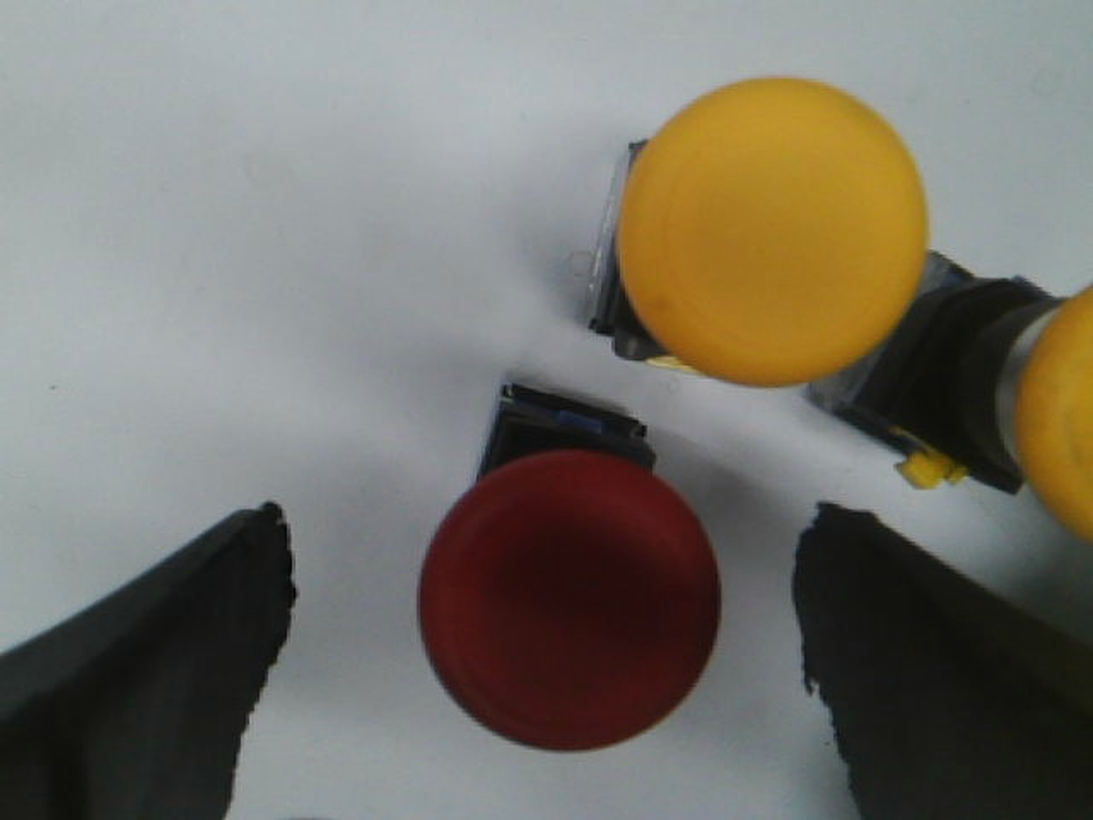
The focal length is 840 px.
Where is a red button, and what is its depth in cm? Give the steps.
Location: (571, 590)
Edges: (419, 600), (718, 600)
Apparent span = 718 − 419 = 299 px
Real span ≈ 3.8 cm
Depth = focal length × real span ÷ apparent span = 840 × 3.8 ÷ 299 = 10.7 cm
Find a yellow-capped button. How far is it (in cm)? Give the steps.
Location: (772, 221)
Edges: (619, 232), (926, 232)
Apparent span = 926 − 619 = 307 px
Real span ≈ 3.8 cm
Depth = focal length × real span ÷ apparent span = 840 × 3.8 ÷ 307 = 10.4 cm
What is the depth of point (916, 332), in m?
0.150
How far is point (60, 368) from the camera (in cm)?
17.3
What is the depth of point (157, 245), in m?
0.171
